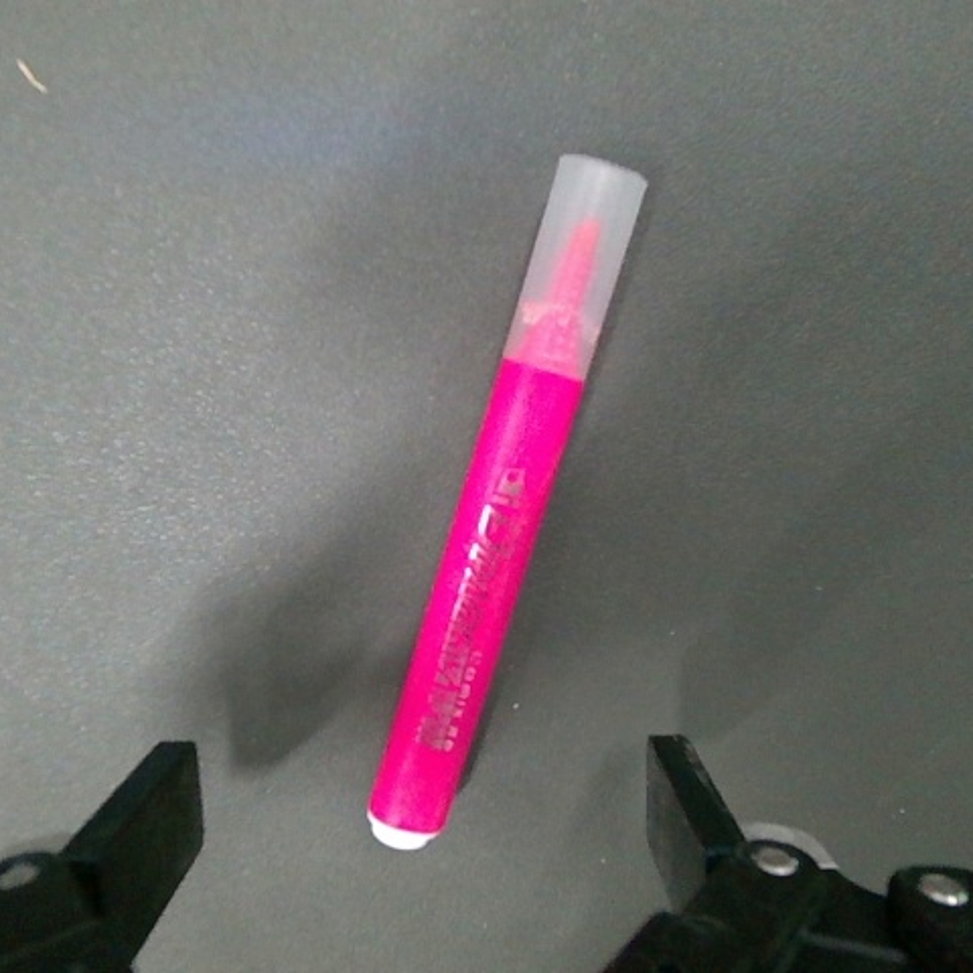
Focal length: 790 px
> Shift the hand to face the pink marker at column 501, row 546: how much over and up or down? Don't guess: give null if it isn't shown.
right by 1.5 centimeters and up by 5.4 centimeters
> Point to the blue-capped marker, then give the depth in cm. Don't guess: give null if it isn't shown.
null
